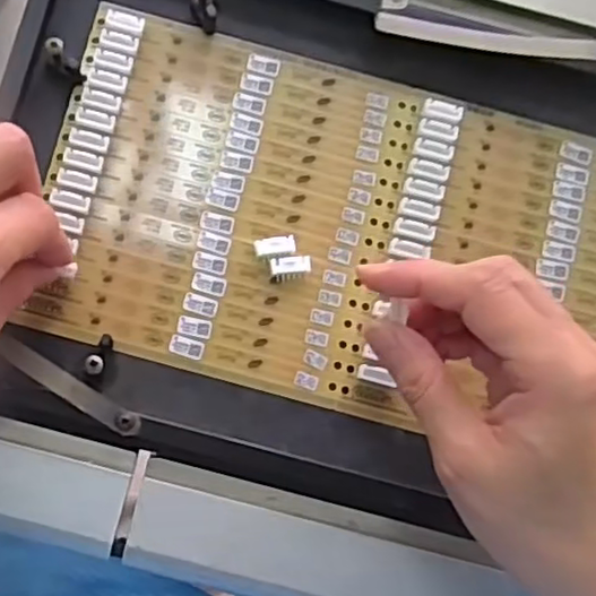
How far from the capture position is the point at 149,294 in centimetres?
33.6

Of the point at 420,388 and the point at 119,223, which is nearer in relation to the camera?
the point at 420,388

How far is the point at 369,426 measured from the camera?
1.123 ft

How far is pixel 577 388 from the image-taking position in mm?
255

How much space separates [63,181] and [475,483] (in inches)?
8.48

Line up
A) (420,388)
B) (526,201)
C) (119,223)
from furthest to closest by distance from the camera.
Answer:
(526,201)
(119,223)
(420,388)

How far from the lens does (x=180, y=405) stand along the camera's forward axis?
1.082ft

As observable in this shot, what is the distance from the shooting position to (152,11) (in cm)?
36.5

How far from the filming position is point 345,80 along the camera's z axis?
1.232 ft

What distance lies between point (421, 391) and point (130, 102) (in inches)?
7.51

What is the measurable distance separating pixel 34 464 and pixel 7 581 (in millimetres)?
215

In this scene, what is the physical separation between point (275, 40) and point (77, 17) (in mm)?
95

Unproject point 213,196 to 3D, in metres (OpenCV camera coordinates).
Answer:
(-0.041, -0.047, 0.350)

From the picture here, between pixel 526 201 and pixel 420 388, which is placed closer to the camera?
pixel 420 388

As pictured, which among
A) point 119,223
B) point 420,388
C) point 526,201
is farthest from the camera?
point 526,201

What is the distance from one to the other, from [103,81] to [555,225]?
0.733ft

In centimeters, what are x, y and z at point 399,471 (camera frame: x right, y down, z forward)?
(4.4, 7.7, 33.6)

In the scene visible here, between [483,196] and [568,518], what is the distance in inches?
6.65

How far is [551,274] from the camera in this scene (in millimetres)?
373

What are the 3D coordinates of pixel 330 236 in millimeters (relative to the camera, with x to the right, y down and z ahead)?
(14, -28, 357)

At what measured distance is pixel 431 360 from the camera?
28.4cm

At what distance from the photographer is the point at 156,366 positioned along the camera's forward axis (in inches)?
13.01
